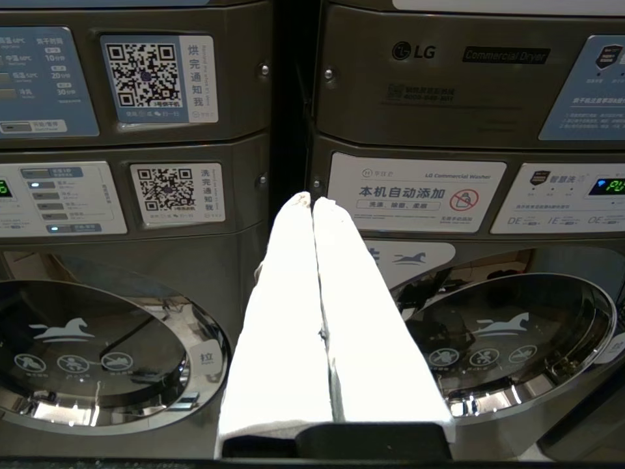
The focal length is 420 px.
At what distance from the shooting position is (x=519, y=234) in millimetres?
565

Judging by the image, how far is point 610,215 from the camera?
56.0 cm

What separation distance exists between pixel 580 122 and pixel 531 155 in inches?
2.02

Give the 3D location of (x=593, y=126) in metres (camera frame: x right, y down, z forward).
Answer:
(0.284, -0.110, 0.464)

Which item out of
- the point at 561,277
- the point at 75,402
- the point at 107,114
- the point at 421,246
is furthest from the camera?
the point at 75,402

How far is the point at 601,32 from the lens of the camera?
0.398 m

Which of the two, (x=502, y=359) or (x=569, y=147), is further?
(x=502, y=359)

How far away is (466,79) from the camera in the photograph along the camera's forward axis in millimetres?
416

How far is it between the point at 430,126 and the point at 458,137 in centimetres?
3.5

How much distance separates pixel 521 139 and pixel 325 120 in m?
0.203

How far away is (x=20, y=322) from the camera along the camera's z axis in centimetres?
62.0

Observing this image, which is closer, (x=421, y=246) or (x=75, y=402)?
(x=421, y=246)

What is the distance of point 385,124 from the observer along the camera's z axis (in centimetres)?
44.4

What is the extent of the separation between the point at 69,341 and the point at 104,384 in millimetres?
138

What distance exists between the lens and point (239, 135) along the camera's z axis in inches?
17.61

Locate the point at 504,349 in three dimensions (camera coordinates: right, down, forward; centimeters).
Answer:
(33.8, 20.5, 79.3)

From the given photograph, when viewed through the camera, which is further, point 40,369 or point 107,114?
point 40,369

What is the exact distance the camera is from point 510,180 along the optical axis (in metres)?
0.505

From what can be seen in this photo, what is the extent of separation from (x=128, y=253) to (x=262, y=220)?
0.175 meters

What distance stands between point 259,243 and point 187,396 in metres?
0.396

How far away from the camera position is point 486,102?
43.4cm

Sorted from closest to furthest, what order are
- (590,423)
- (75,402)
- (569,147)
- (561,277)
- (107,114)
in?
(107,114) < (569,147) < (561,277) < (75,402) < (590,423)

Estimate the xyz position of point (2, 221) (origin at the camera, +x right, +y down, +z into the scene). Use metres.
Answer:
(-0.357, -0.016, 0.461)
